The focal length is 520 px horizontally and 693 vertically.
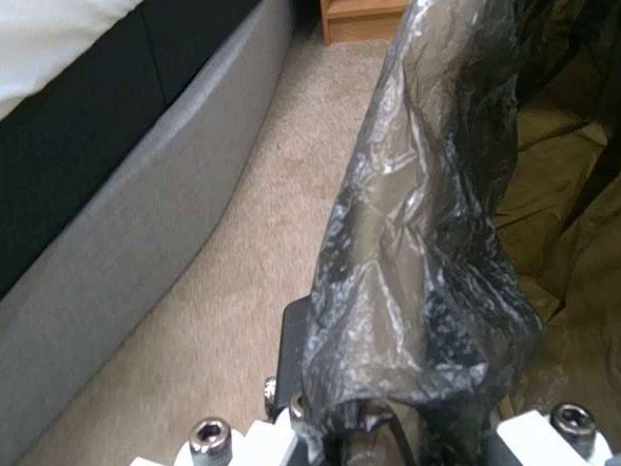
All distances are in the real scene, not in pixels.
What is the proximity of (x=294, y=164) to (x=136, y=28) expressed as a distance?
377mm

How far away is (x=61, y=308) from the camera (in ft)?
1.902

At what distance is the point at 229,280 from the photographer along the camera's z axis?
78.4 centimetres

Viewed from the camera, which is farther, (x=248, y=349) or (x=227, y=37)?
(x=227, y=37)

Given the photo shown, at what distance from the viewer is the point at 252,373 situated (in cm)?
65.6

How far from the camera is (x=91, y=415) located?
2.062ft

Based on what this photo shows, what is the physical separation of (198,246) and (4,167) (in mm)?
370

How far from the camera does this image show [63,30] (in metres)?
0.544

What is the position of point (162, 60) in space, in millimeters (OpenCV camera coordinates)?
(-205, -180, 722)

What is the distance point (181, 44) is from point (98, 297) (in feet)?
1.002

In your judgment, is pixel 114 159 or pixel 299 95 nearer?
pixel 114 159

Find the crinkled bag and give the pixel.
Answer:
(418, 261)

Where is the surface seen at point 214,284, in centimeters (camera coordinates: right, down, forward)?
(-14.5, 5.8, 78.5)

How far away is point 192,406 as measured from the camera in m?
0.627

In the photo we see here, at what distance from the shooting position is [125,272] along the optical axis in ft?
2.229

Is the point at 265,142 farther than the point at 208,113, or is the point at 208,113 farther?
the point at 265,142

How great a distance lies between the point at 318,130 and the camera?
104.6 cm

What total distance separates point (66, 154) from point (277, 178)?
441mm
